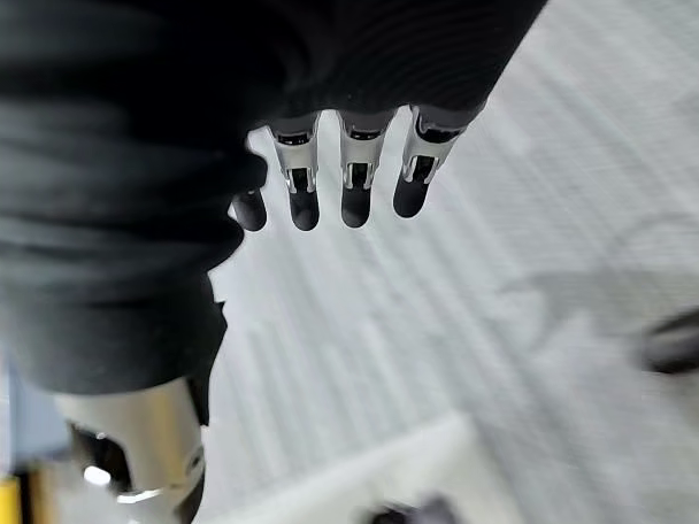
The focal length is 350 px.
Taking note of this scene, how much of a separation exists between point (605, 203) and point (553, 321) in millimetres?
183

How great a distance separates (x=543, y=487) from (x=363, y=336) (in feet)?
1.27

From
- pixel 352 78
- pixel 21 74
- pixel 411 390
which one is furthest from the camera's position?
pixel 411 390

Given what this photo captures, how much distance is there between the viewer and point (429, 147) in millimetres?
137

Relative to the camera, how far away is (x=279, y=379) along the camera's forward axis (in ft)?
2.88

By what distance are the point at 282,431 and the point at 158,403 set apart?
35.26 inches

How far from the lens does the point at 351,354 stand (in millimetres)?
748

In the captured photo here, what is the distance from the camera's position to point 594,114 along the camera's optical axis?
1.749 ft

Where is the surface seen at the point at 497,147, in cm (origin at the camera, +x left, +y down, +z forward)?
(-25.3, -19.6, 61.1)

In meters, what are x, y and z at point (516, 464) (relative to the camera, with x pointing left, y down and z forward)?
(-0.256, 0.312, 0.521)

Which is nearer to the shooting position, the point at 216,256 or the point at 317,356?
the point at 216,256

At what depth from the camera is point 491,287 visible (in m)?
0.58

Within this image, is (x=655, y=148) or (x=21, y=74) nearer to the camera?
(x=21, y=74)

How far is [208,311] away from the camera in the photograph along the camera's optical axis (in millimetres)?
68

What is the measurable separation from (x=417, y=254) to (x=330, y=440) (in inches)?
18.06

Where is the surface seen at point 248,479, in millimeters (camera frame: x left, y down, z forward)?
(275, 595, 900)

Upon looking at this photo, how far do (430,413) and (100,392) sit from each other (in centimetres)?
64.0

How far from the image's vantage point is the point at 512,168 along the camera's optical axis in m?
0.59

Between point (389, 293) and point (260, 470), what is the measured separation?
610 millimetres

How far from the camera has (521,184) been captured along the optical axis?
0.58 meters

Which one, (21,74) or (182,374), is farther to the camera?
(182,374)

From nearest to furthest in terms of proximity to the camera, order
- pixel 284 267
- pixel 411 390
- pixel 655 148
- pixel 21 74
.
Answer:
1. pixel 21 74
2. pixel 655 148
3. pixel 411 390
4. pixel 284 267

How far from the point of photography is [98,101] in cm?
3.6
